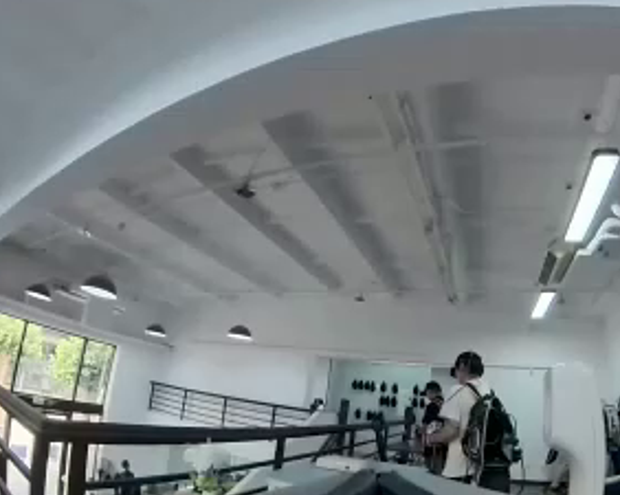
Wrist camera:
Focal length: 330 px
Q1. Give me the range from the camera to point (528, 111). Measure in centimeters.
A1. Somewhere near 224.7 centimeters.

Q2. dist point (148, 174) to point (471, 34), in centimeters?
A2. Somewhere around 465.9 centimeters.

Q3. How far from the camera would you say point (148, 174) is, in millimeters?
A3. Looks like 4585 millimeters.

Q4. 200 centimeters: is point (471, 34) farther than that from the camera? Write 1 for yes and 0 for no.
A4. 0

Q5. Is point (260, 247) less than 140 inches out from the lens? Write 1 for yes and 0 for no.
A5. 0

